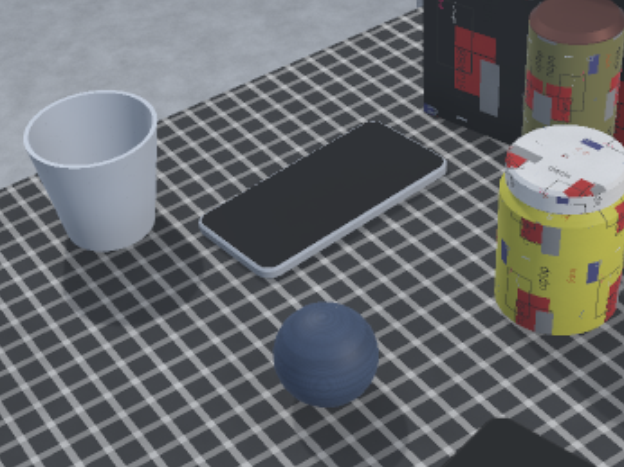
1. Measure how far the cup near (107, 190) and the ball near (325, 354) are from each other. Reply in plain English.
It's about 0.194 meters.
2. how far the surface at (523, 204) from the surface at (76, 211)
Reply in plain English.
Approximately 0.277 meters.
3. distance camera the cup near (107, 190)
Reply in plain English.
It's 0.745 meters away.
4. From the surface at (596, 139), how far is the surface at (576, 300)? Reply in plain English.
Around 0.087 meters, point to point.
